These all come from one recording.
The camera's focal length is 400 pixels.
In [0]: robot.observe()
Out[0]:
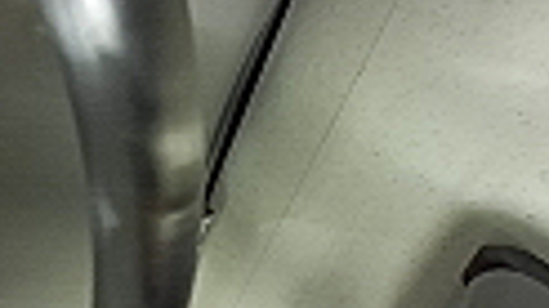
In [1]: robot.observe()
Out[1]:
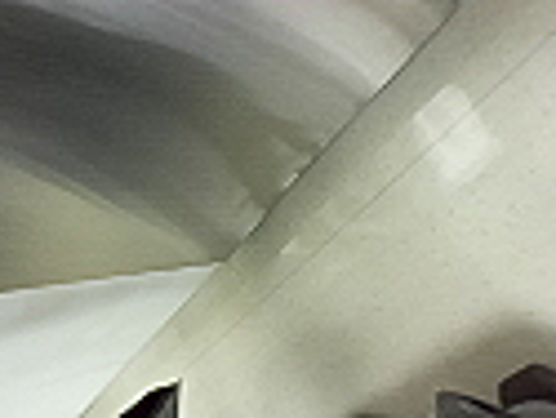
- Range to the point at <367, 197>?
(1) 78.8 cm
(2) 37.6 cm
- 1
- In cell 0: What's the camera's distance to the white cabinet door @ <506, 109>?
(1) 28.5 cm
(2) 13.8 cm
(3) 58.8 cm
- 3
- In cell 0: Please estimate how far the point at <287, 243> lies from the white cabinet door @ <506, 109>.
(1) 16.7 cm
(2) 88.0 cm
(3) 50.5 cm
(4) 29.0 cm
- 3
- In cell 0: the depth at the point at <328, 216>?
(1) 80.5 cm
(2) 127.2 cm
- 1
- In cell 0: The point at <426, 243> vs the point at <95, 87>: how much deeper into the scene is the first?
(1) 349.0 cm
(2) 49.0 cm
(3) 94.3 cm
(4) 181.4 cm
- 2
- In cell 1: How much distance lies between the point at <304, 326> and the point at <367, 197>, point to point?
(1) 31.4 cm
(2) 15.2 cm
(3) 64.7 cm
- 1
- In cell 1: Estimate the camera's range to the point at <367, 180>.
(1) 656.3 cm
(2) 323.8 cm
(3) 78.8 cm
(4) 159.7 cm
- 3
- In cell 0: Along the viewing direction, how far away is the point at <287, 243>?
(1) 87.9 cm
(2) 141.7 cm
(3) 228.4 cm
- 1
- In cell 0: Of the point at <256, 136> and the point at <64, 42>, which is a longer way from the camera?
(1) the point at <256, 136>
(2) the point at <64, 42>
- 1
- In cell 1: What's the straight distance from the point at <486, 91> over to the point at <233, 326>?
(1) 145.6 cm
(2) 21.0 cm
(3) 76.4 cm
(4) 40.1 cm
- 3
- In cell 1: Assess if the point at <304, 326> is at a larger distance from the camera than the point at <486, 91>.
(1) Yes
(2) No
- 1
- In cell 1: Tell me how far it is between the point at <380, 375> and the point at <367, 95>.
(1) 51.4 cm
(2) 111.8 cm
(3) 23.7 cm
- 1
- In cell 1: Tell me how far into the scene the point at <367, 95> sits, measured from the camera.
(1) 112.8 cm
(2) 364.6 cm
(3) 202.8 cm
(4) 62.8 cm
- 4
